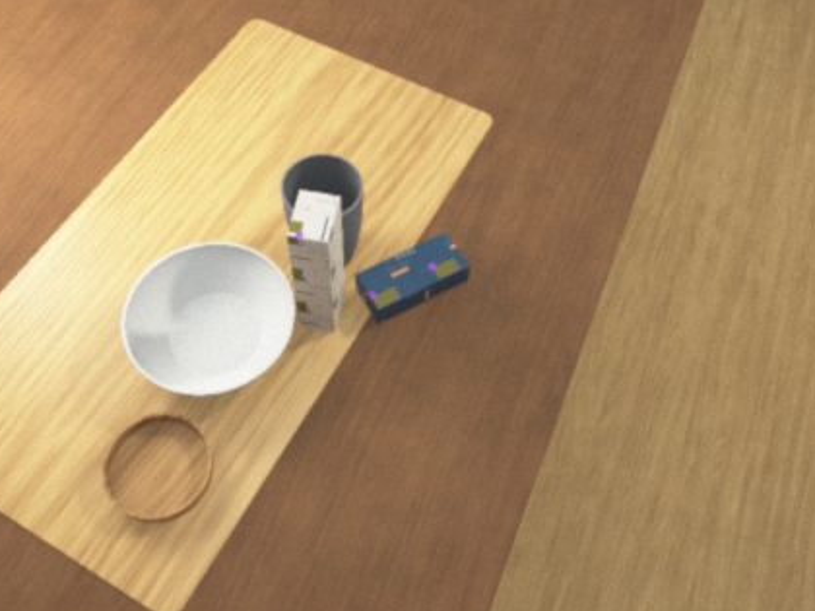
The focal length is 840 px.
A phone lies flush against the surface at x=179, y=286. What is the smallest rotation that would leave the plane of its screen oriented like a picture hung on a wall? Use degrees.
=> 49 degrees
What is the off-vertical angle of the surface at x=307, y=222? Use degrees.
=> 90 degrees
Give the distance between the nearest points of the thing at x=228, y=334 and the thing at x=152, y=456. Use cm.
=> 2.0 centimetres
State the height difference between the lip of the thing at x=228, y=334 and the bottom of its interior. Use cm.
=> 4.0 centimetres
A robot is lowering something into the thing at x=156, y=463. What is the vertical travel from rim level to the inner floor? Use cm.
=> 1.5 centimetres
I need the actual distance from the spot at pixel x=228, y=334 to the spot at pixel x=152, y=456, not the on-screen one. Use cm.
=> 13.7 centimetres
